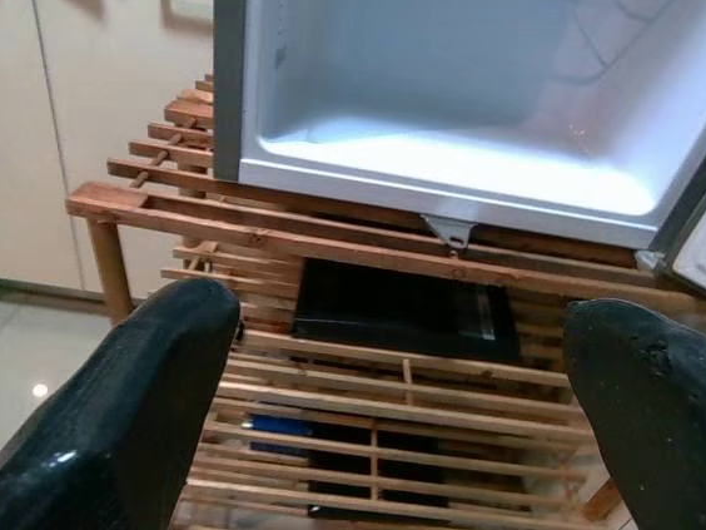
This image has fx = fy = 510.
**Question:** Estimate how far from the lens pixel (468, 266) is.
(a) 39 centimeters (b) 24 centimeters (c) 15 centimeters (d) 61 centimeters
**Answer:** (a) 39 centimeters

**Question:** So how far away from us is pixel (183, 108) in this picture?
(a) 89 centimeters (b) 56 centimeters
**Answer:** (b) 56 centimeters

**Question:** What's the z-distance of pixel (672, 442) from the camera?
(a) 7 centimeters (b) 4 centimeters
**Answer:** (a) 7 centimeters

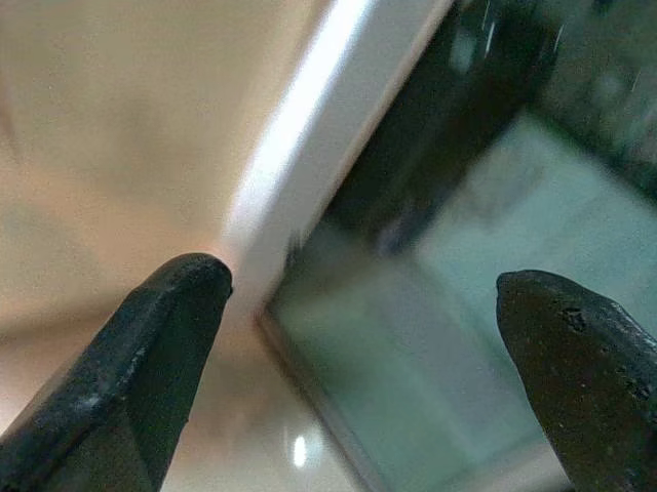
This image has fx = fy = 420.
**Question:** Estimate how far from the lens pixel (374, 434) is.
(a) 19 centimeters (b) 9 centimeters (c) 42 centimeters (d) 91 centimeters
**Answer:** (d) 91 centimeters

**Question:** So how far away from us is pixel (615, 374) in this picture?
(a) 4 centimeters (b) 6 centimeters
**Answer:** (b) 6 centimeters

**Question:** What's the z-distance of pixel (127, 476) from the camera?
(a) 6 centimeters (b) 4 centimeters
**Answer:** (a) 6 centimeters

